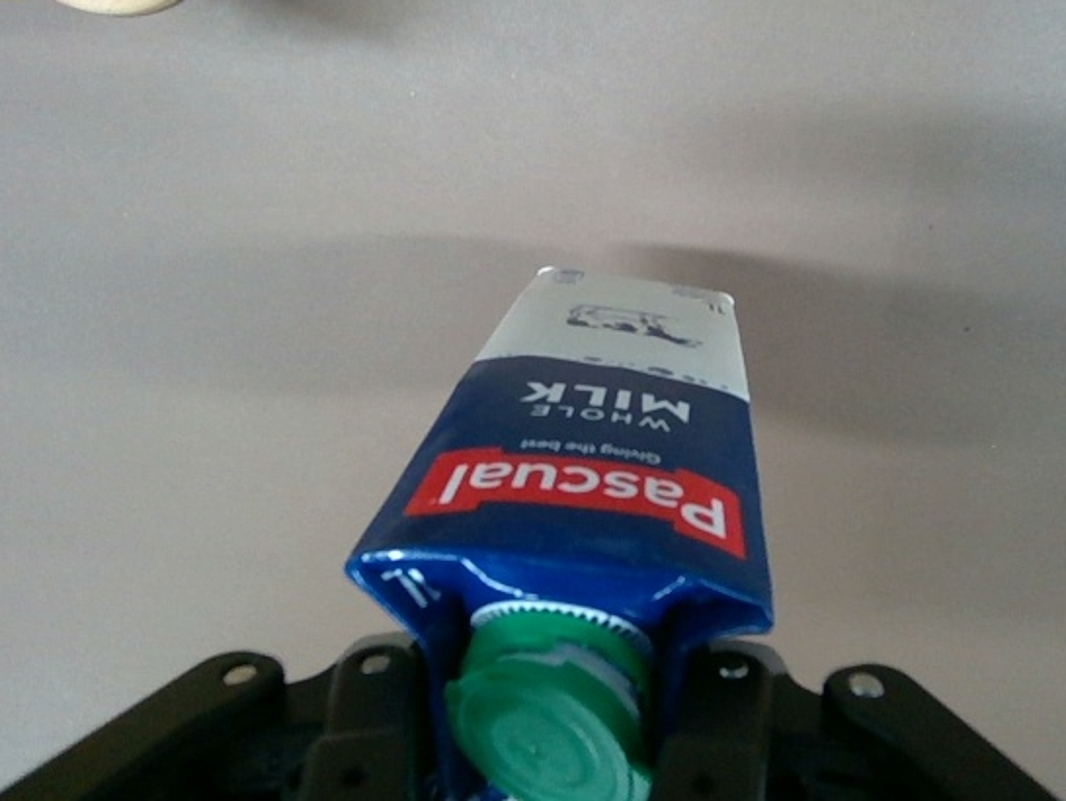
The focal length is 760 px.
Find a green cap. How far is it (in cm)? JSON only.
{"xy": [547, 696], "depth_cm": 10.5}
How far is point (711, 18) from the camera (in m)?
0.35
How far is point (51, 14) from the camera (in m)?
0.38
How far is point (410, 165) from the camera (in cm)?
38.7
